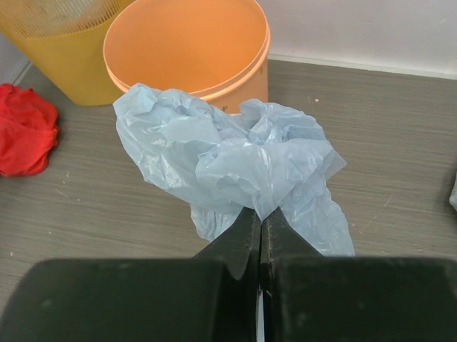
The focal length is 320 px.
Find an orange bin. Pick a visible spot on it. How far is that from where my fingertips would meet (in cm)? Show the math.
Where the fingertips would meet: at (260, 206), depth ≈ 14.9 cm
Orange bin: at (188, 37), depth ≈ 57.0 cm
Forward = object depth − fingertip depth = 57.0 − 14.9 = 42.1 cm
Right of the fingertips ≈ -13.6 cm
Down from the fingertips ≈ -24.9 cm
Total distance = √(forward² + right² + down²) = √(42.1² + (-13.6)² + (-24.9)²) = 50.8 cm
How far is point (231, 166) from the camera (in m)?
0.13
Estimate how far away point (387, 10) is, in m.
0.63
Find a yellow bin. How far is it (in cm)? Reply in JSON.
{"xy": [53, 18], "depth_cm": 50.8}
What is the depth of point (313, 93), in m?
0.70
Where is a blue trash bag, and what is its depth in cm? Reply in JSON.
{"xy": [254, 159], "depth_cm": 12.8}
